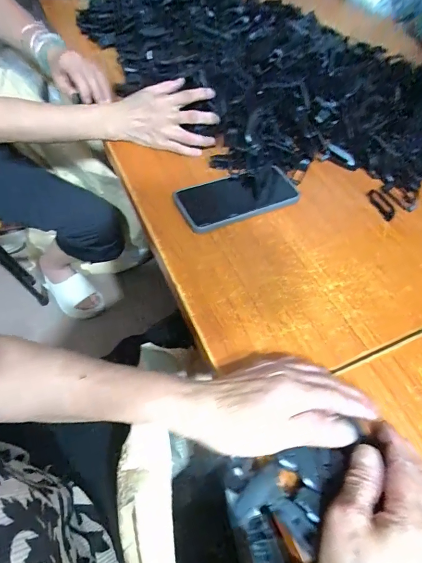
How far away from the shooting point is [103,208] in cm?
79.1

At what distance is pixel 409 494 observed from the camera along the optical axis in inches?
9.60

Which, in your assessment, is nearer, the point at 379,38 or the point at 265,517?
the point at 265,517

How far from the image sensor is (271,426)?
265 mm

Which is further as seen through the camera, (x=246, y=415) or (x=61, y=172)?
(x=61, y=172)

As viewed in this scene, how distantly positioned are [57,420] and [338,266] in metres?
0.350

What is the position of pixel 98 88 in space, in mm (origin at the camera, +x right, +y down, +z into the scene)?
(-179, -306, 557)

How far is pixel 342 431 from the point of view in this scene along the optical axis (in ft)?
0.828

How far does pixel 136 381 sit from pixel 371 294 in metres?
0.288

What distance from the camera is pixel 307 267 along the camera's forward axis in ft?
1.414

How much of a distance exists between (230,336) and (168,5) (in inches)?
27.29

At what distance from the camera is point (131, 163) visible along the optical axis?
0.548 metres

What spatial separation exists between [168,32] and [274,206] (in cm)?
45.9

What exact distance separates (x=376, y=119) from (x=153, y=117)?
38.5cm

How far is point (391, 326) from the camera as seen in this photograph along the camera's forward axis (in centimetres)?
39.1

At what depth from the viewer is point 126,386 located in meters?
0.287

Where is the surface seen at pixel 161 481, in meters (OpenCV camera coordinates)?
(-0.045, 0.180, 0.317)

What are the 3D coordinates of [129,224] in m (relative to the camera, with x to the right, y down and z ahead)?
(-0.197, -0.137, 0.845)

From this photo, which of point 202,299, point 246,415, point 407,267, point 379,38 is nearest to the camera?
point 246,415

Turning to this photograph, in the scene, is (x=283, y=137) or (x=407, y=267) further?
(x=283, y=137)

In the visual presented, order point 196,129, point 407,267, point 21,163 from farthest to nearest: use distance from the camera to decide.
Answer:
point 21,163
point 196,129
point 407,267

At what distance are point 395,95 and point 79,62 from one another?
555 millimetres

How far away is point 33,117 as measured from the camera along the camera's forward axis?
0.485m
